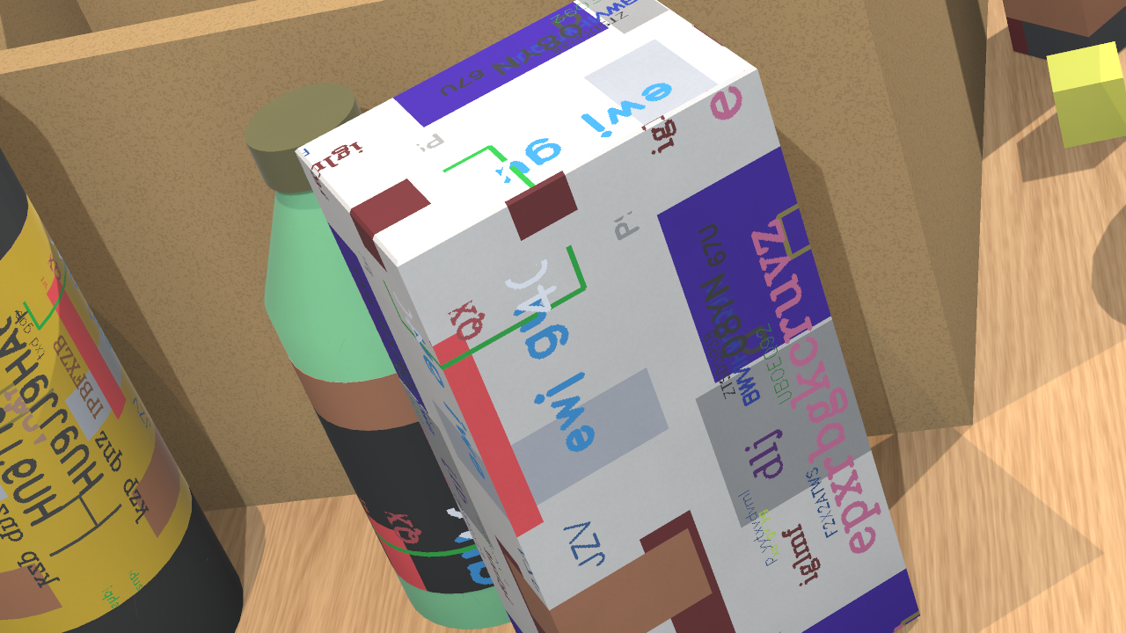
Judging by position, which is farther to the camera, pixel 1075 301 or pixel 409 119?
pixel 1075 301

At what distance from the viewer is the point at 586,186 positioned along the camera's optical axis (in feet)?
1.517

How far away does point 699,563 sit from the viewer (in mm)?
526

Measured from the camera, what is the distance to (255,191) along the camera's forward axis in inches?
24.04

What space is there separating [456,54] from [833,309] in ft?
0.421

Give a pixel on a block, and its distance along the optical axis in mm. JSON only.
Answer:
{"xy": [1088, 94], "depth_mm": 698}

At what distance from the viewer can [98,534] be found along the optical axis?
0.599 meters

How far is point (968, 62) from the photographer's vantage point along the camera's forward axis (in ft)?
2.356

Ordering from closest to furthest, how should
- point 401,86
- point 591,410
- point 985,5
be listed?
point 591,410 < point 401,86 < point 985,5

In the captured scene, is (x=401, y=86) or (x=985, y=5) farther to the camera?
(x=985, y=5)

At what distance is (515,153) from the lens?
1.543ft

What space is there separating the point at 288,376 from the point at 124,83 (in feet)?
0.359

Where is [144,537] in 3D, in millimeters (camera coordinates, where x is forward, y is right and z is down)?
(611, -119, 63)

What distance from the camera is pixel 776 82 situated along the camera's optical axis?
558mm

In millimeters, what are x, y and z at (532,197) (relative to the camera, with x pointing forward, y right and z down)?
(458, -6, -25)

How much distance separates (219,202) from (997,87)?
28.8cm

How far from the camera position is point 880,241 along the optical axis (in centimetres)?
58.5

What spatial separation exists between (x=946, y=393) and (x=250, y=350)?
207 mm
